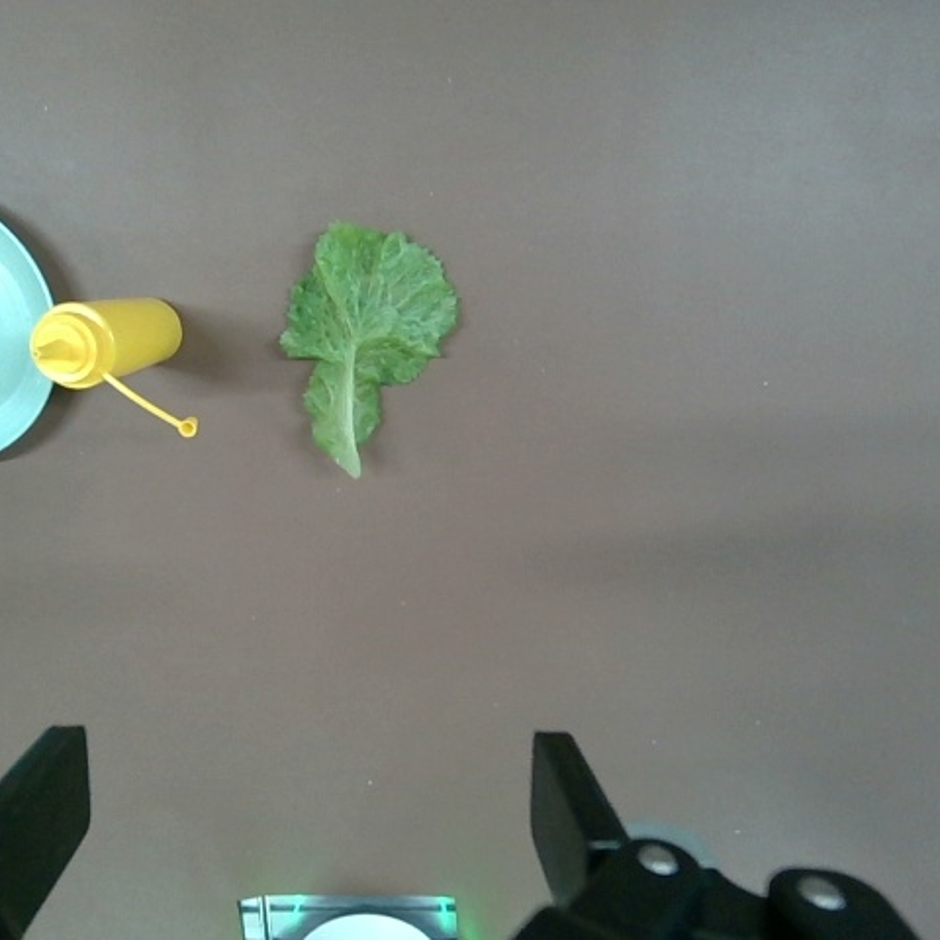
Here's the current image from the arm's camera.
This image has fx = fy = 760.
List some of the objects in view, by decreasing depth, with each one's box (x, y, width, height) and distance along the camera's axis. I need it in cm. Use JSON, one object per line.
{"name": "green lettuce leaf", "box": [280, 223, 178, 255], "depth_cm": 52.5}
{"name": "yellow squeeze bottle", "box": [29, 298, 169, 139], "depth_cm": 41.1}

